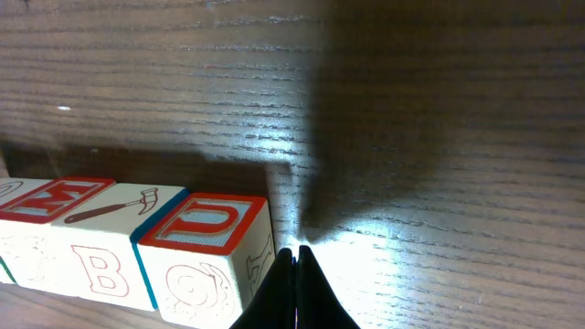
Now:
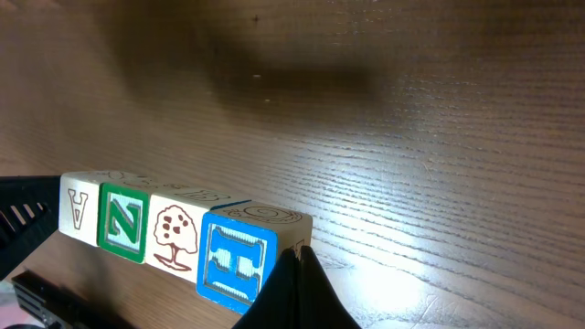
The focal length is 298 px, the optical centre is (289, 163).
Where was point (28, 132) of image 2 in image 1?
out of view
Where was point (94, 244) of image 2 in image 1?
moved
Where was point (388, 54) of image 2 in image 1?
[285, 67]
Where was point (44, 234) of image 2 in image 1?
moved
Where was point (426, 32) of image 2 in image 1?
[354, 22]
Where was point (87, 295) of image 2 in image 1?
out of view
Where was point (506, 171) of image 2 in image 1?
[503, 265]
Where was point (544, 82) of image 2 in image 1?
[581, 123]
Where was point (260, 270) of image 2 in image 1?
moved
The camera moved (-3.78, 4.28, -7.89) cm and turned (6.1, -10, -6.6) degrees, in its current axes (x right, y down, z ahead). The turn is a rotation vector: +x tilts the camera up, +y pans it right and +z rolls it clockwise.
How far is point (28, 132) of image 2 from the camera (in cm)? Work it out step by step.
In image 1: out of view, so can't triangulate
Depth ≈ 36.0 cm
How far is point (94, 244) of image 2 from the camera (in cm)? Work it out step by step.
In image 1: it moved, so can't triangulate
Depth ≈ 13.3 cm
